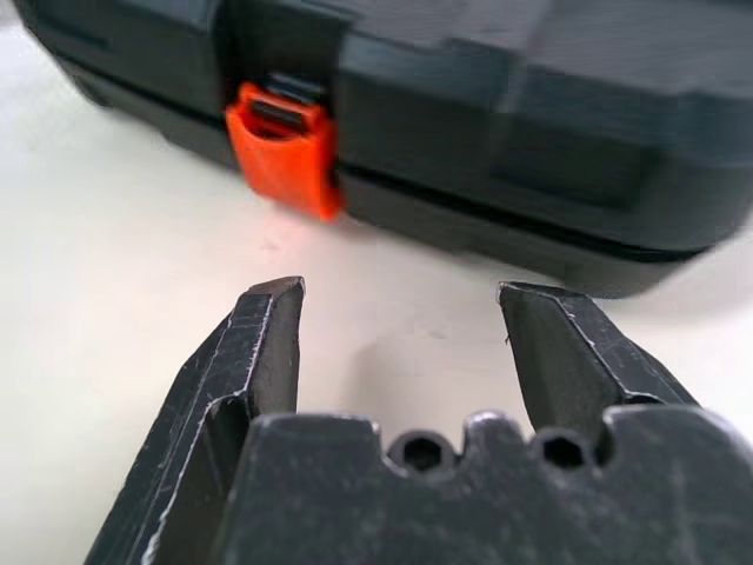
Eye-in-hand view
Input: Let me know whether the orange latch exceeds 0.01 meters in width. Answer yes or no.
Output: yes
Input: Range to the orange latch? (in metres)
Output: I'd say 0.121 meters.
